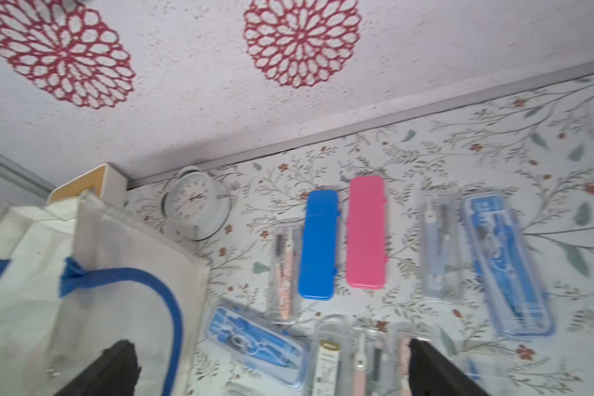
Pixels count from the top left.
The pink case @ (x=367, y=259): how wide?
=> Roughly 2.0 inches
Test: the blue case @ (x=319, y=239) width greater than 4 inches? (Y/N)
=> N
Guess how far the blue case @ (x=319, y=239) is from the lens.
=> Roughly 16.6 inches
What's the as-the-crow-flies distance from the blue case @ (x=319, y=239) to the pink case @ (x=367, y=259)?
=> Roughly 2.9 inches
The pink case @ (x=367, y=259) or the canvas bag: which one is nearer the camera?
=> The canvas bag
